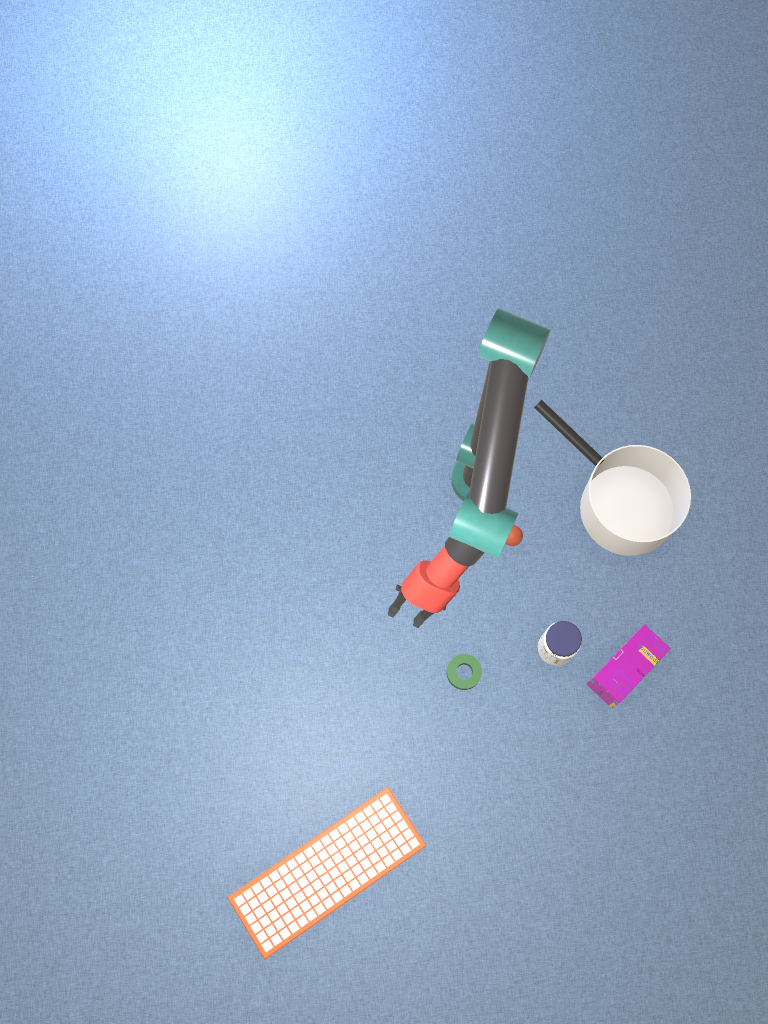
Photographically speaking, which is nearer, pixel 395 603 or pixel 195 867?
pixel 395 603

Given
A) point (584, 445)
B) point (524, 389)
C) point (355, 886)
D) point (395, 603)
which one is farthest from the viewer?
point (584, 445)

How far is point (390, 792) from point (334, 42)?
5.588 ft

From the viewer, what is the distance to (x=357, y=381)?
246.2 centimetres

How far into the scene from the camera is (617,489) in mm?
2394

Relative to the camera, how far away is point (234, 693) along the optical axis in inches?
89.33

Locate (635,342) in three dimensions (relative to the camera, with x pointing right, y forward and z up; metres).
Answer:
(0.539, 2.494, 0.363)

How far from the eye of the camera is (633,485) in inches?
94.36

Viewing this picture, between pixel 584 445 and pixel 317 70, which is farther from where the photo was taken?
pixel 317 70

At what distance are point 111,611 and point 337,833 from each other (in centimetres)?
62.3

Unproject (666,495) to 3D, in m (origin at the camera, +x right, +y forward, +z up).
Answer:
(0.580, 2.391, 0.034)

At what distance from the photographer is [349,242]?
2.56 meters

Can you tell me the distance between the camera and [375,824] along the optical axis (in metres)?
2.19

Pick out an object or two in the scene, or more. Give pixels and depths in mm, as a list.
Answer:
- keyboard (326, 872): 2161 mm

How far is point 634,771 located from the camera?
223.4 cm

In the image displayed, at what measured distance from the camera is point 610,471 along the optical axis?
2.40 metres

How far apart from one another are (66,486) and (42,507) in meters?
0.06

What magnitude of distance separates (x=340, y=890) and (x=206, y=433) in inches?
37.40
